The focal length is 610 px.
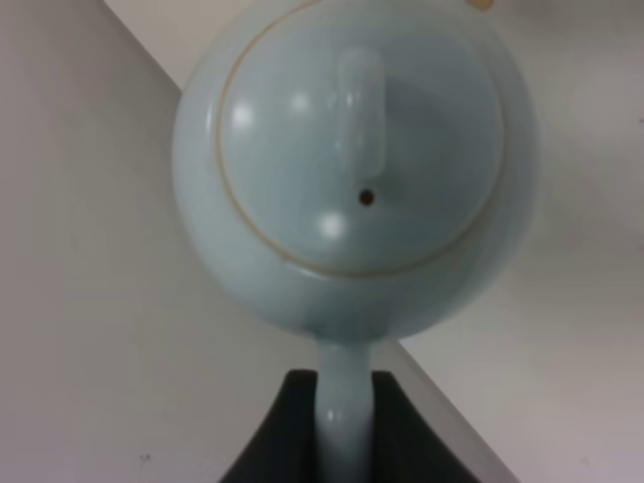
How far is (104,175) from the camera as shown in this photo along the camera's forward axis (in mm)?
316

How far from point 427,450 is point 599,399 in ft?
0.576

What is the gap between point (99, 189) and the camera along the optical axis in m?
0.313

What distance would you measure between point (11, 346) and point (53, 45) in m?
0.158

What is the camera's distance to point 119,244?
1.015ft

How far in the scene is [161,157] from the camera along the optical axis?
32.8cm

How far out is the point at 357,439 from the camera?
0.097 m

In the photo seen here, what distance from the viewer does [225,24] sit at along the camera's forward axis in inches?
9.72

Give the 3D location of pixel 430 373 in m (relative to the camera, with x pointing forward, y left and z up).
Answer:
(0.297, -0.050, -0.062)

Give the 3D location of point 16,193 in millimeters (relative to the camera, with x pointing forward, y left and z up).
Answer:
(300, 152, 26)

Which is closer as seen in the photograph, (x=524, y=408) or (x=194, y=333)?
(x=524, y=408)

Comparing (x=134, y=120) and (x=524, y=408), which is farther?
(x=134, y=120)

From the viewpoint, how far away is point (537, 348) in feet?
0.799

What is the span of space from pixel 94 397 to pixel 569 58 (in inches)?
9.69

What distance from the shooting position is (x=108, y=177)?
31.6 centimetres

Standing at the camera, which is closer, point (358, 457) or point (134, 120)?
point (358, 457)

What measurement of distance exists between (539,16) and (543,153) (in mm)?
42
